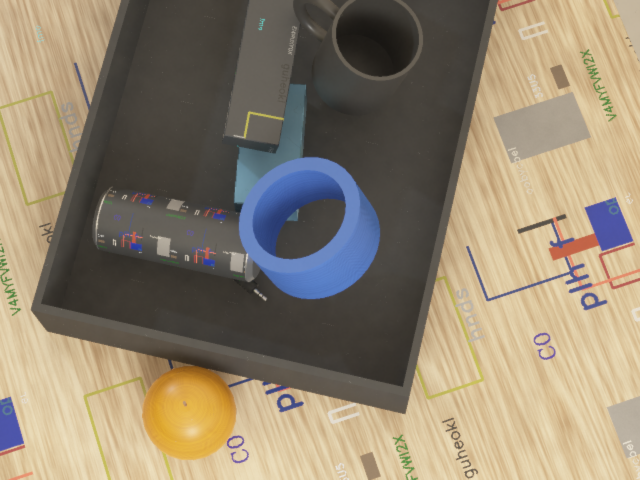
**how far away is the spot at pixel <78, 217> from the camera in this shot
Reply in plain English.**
1.31 m from the camera.

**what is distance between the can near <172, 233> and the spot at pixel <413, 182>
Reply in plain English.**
I'd say 0.21 m.

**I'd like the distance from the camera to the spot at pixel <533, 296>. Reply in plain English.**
I'd estimate 1.33 m.

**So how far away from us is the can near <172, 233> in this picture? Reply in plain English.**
I'd estimate 1.28 m.

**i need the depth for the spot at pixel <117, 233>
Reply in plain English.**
The depth is 1.29 m.

